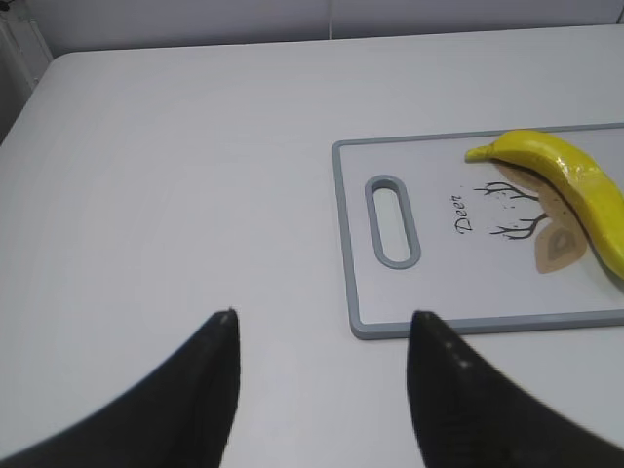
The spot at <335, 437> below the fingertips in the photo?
yes
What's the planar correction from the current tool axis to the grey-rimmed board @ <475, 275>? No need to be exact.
13 centimeters right, 11 centimeters down
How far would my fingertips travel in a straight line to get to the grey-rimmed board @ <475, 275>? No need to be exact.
31 centimeters
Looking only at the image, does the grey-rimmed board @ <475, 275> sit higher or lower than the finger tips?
higher
